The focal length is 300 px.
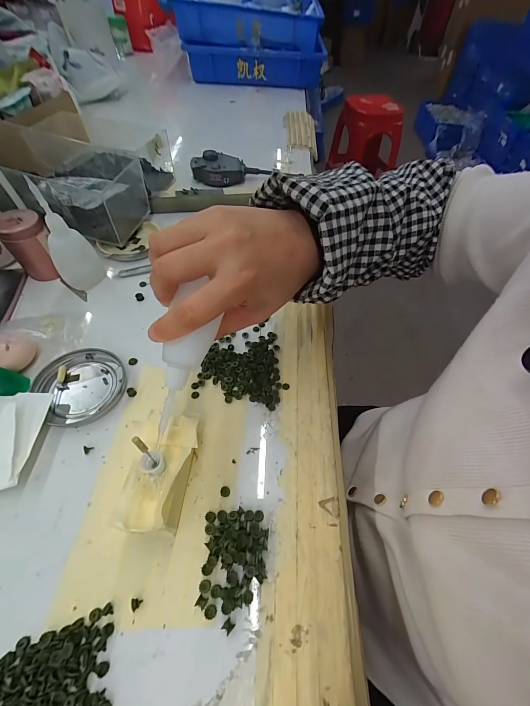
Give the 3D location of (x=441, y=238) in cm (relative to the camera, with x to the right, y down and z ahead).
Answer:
(18.0, -11.5, 29.0)

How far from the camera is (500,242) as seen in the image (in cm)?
24.0

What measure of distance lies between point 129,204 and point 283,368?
0.32m

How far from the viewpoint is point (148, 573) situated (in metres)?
0.21

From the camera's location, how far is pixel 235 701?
17.0cm

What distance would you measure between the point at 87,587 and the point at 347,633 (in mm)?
178

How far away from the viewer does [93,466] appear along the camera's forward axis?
0.823ft

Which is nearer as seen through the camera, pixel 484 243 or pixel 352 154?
pixel 484 243

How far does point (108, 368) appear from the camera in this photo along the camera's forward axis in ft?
1.00

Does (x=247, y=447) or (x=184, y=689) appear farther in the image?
(x=247, y=447)

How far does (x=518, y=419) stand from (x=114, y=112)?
3.236 feet

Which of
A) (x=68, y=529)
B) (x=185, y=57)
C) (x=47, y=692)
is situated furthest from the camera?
(x=185, y=57)

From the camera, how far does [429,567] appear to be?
17.5cm

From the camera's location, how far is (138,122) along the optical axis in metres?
0.79

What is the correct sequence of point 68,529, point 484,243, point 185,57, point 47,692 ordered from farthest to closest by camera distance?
point 185,57
point 484,243
point 68,529
point 47,692

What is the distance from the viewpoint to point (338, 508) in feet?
0.75

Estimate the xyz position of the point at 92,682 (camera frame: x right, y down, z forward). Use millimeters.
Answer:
(-100, 195, 175)

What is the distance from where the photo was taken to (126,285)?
375mm

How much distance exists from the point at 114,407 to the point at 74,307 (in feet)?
0.51

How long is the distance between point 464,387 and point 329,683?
211 millimetres

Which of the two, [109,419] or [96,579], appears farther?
[109,419]

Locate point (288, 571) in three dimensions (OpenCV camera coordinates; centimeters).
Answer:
(1.8, 15.8, 20.5)

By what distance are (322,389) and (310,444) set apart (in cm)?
5.9
